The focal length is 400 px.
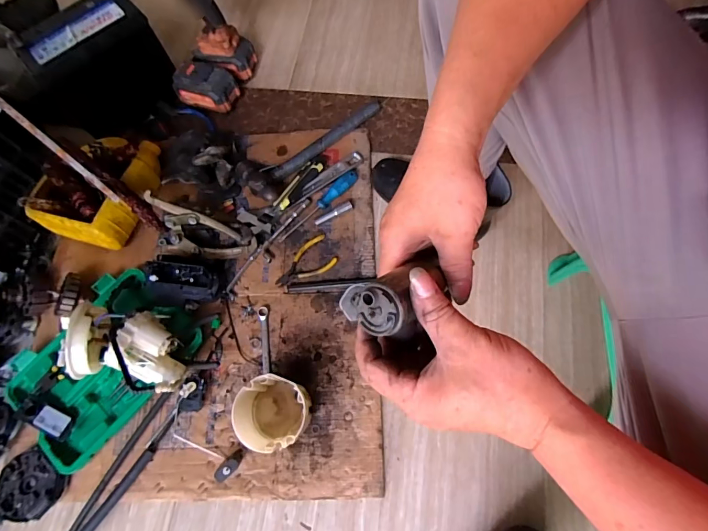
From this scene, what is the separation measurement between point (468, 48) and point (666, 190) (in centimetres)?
19.7

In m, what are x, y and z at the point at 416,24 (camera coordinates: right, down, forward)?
(0.154, -0.598, 1.001)

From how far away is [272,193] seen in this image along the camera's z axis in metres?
0.77

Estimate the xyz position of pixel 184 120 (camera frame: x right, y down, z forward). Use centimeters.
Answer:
(-40.2, -34.5, 95.6)

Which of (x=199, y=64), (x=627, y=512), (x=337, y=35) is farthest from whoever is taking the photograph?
(x=337, y=35)

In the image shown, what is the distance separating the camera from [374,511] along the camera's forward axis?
60.6cm

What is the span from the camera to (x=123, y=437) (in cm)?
67.2

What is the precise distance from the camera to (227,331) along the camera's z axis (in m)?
0.72

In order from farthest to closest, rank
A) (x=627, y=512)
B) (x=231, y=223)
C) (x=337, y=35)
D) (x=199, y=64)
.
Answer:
(x=337, y=35) > (x=199, y=64) > (x=231, y=223) > (x=627, y=512)

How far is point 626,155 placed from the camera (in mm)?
334

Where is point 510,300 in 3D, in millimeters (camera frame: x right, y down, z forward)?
(273, 62, 704)

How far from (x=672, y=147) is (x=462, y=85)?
19.1 centimetres

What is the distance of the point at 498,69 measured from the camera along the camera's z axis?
27.7 cm

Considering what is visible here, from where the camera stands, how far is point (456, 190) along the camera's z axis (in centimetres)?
27.1

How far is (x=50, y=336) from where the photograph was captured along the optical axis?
0.74 meters

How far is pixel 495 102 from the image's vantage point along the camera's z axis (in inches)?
11.17

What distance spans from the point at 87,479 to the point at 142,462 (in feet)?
0.32

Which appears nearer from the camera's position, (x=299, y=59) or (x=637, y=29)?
(x=637, y=29)

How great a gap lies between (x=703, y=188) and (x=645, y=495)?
9.44 inches

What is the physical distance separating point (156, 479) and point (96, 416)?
151mm

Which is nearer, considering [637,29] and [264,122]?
[637,29]

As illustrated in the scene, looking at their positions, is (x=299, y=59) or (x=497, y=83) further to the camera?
(x=299, y=59)

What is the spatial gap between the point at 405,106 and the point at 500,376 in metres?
0.78
